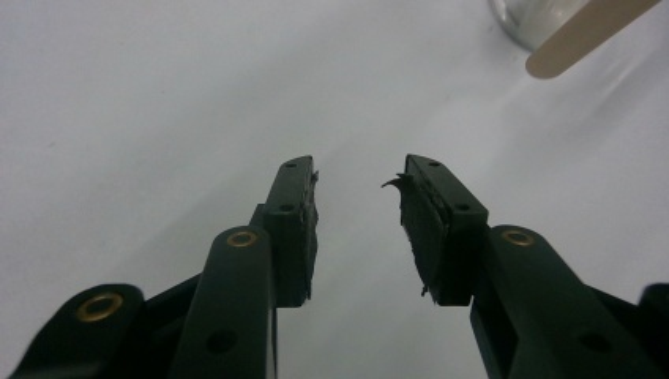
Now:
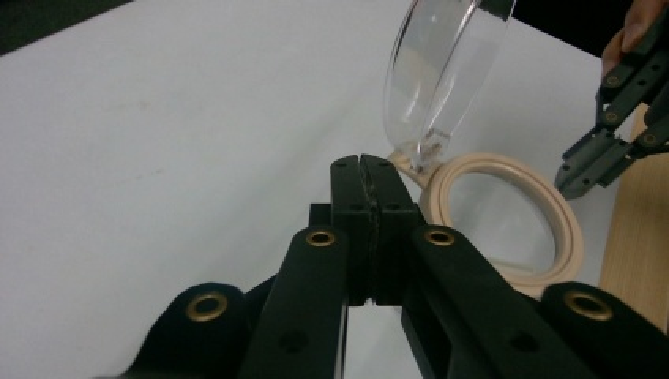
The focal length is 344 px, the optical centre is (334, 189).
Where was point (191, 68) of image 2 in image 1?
out of view
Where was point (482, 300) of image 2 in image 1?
on the gripper
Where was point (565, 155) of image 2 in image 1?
moved
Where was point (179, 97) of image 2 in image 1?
out of view
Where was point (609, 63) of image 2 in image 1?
moved
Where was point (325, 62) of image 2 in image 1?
out of view
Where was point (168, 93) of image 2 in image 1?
out of view
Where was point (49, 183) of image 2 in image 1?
out of view
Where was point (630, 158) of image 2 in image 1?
moved
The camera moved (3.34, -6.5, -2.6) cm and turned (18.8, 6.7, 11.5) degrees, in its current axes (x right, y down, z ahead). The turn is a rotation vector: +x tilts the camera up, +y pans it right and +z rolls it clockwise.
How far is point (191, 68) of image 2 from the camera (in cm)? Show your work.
In image 1: out of view, so can't triangulate
Depth: about 31.8 cm
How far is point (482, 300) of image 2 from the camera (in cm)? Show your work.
In image 1: it moves with the camera, so can't triangulate
Depth: about 5.8 cm
